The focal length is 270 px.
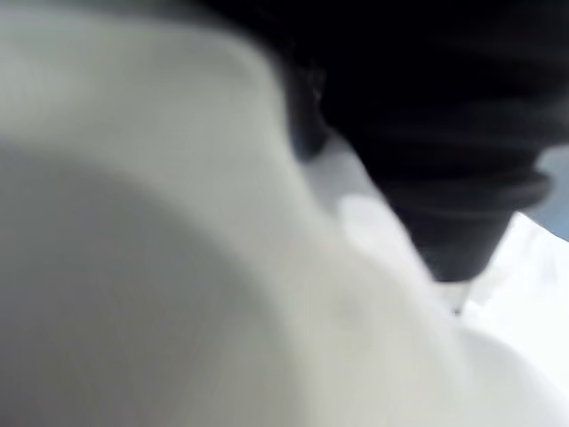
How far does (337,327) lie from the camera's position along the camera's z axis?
65 mm

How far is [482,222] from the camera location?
75mm

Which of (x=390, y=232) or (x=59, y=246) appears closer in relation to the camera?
(x=59, y=246)

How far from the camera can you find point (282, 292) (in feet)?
0.204

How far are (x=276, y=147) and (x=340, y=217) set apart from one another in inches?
1.05

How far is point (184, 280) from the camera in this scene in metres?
0.056

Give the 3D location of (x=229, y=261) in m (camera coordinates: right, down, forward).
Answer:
(-0.014, 0.009, 0.060)

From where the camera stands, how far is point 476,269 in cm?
8.2

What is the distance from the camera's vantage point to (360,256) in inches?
2.98

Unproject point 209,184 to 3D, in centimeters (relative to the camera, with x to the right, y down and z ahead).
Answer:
(-2.0, -0.9, 6.4)

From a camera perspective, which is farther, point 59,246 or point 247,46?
point 247,46

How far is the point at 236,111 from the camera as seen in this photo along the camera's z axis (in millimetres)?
71

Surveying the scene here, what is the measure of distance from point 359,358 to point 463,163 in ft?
0.178

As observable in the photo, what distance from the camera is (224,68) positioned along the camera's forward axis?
7.2cm

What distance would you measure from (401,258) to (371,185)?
0.024 metres

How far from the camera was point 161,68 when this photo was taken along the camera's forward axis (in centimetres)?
6.7

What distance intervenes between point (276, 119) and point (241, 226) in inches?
1.27

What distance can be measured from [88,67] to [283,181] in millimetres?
52

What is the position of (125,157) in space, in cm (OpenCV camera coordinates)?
(-3.7, -1.4, 5.9)

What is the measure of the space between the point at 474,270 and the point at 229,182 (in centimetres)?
7.6
